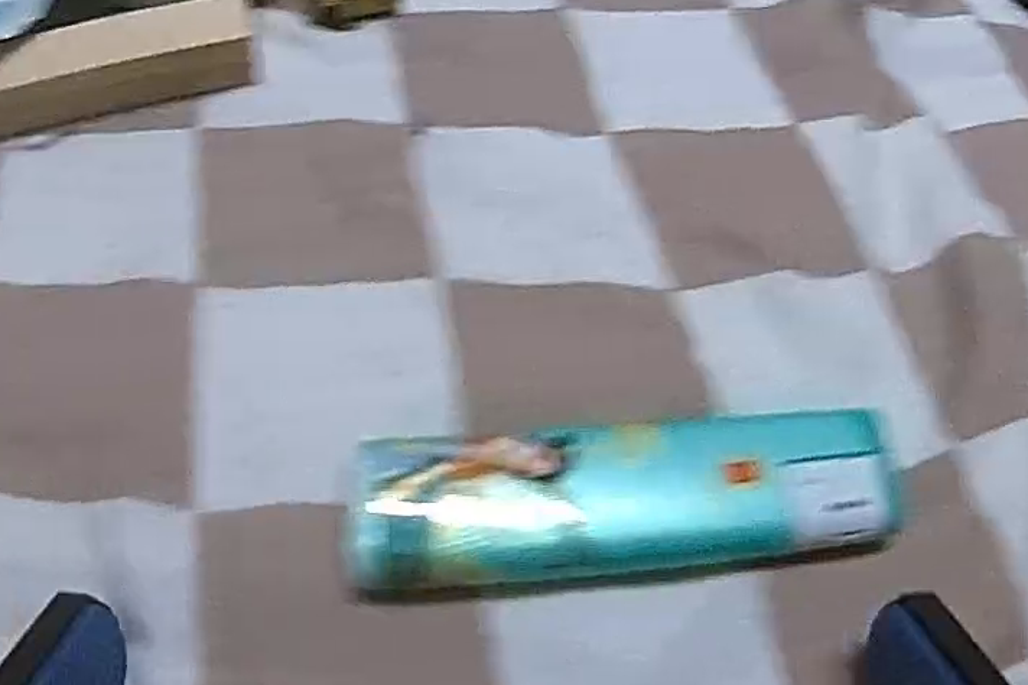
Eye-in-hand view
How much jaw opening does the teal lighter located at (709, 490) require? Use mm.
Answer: 21 millimeters
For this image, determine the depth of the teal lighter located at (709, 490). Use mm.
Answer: 120 millimeters
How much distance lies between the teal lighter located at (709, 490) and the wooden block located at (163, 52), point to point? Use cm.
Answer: 12.6 centimeters
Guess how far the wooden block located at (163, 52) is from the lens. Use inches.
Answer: 6.1 inches
